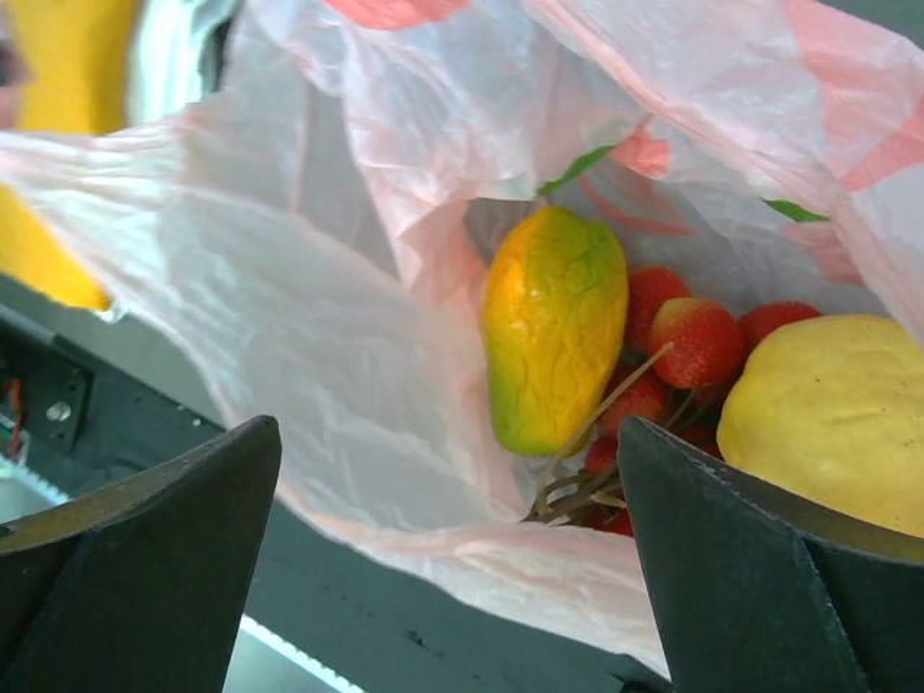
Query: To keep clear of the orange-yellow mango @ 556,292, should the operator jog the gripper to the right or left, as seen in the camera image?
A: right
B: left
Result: B
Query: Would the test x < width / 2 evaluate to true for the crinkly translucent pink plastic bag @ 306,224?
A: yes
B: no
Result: A
